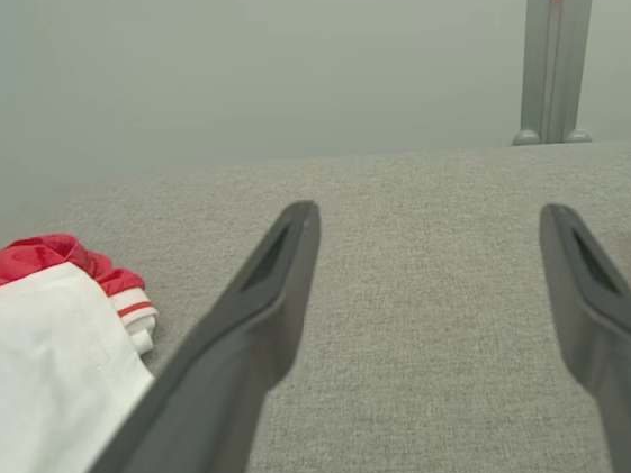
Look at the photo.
Estimate depth: the spot at <589, 255>. No need to be exact. Tell me briefly. -> Somewhere near 87 mm.
depth of the spot at <611, 44>
No need to be exact. Answer in a sentence. -> It's about 635 mm away.
Is it more than 100 mm from the camera to the spot at <143, 427>? Return a boolean. -> false
